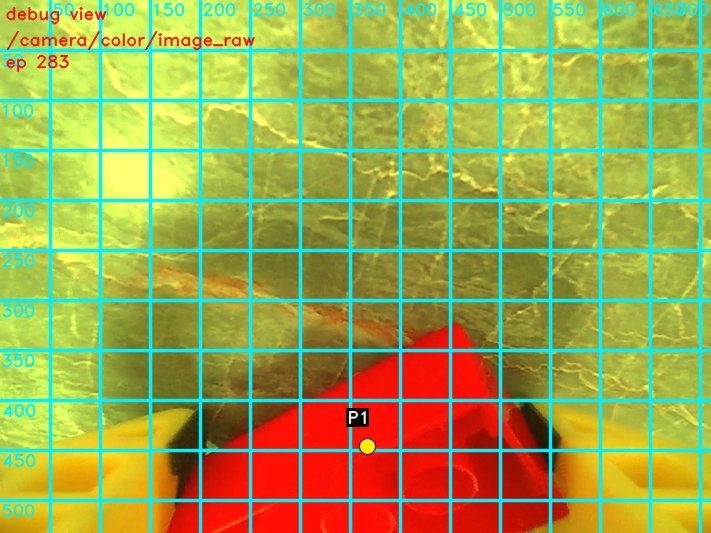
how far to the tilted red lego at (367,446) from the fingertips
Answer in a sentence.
I'd put it at 0.029 metres.
